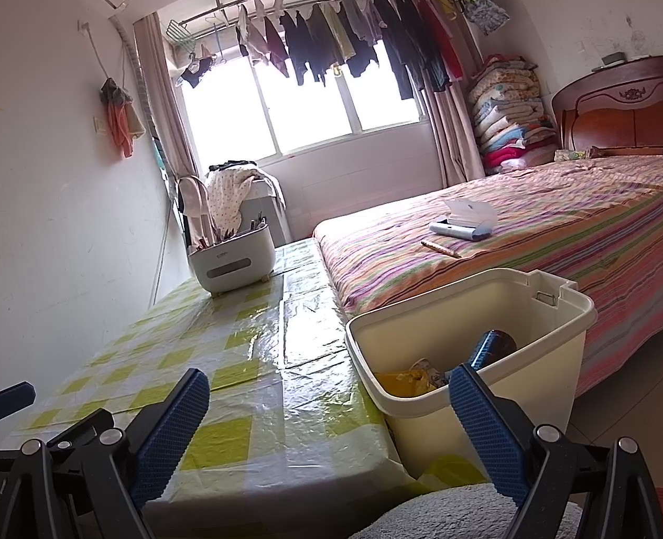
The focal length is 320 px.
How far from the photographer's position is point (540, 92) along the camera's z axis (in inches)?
82.28

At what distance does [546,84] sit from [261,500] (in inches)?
123.93

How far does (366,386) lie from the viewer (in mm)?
235

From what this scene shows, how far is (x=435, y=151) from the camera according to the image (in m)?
2.93

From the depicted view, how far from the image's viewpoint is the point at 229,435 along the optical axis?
21.5 centimetres

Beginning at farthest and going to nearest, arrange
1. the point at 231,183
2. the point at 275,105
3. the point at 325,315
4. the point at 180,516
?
the point at 275,105, the point at 231,183, the point at 325,315, the point at 180,516

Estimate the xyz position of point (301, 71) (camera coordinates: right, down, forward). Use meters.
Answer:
(-0.252, -1.676, 2.346)

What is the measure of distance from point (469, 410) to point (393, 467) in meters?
0.09

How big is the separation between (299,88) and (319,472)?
3.20 metres

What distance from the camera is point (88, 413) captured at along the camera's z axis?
29.6cm

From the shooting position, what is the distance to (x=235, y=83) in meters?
2.64

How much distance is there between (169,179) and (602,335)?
2147 mm

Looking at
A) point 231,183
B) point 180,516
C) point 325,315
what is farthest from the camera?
point 231,183

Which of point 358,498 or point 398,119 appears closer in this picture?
point 358,498

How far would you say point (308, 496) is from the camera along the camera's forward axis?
15.0cm

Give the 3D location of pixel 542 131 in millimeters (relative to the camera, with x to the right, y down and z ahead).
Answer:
(1743, -1161, 2079)

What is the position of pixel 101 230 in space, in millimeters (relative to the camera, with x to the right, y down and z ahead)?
(-889, -159, 1015)

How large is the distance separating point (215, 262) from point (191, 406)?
667mm

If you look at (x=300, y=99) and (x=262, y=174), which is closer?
(x=262, y=174)

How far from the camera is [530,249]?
45.0cm

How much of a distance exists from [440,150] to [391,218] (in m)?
2.19

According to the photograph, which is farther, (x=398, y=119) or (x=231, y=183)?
(x=398, y=119)

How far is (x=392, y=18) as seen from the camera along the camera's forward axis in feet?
6.74
